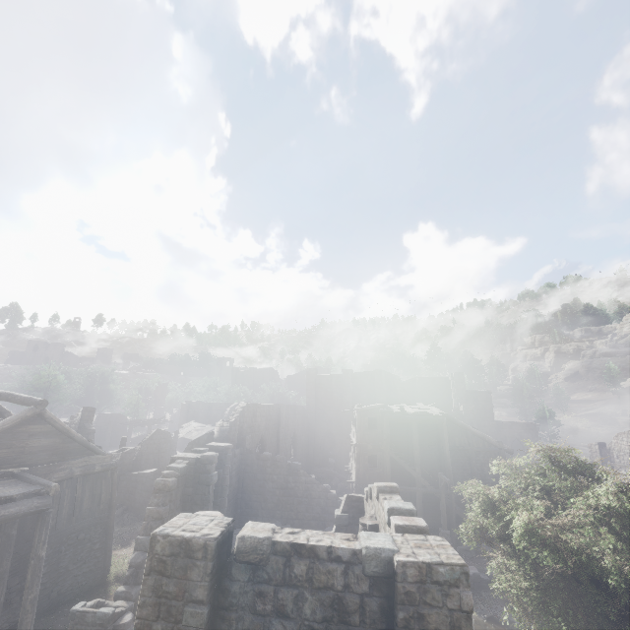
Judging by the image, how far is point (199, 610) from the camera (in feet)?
18.6

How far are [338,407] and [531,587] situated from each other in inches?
1247

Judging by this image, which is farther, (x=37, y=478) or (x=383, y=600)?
(x=37, y=478)

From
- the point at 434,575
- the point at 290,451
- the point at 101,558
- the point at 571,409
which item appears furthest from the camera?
the point at 571,409

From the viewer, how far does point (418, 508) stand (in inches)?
908

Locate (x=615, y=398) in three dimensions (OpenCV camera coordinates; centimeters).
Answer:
(7387, 2043, 7738)

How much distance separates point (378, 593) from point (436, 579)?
1.12 meters

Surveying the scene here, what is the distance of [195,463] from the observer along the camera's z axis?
16.0 metres

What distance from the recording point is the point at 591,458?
39.4 meters

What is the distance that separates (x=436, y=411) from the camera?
25.0 m

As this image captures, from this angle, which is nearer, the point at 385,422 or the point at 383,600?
the point at 383,600

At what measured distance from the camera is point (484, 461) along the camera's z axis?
2572 centimetres

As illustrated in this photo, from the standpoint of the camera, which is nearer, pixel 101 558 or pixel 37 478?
pixel 37 478

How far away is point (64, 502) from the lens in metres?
14.6

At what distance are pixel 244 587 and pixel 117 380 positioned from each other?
70084 millimetres

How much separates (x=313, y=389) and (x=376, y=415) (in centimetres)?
1788

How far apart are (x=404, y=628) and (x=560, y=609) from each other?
734cm

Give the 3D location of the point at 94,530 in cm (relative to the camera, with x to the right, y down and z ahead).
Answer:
(-1103, 1078, 1579)

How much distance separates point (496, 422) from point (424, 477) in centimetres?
2969

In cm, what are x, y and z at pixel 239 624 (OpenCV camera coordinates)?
(-140, 576, 586)

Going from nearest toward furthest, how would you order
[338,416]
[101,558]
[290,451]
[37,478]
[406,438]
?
[37,478] → [101,558] → [406,438] → [290,451] → [338,416]

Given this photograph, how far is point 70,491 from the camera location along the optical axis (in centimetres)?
1484

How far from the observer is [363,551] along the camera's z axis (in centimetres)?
604
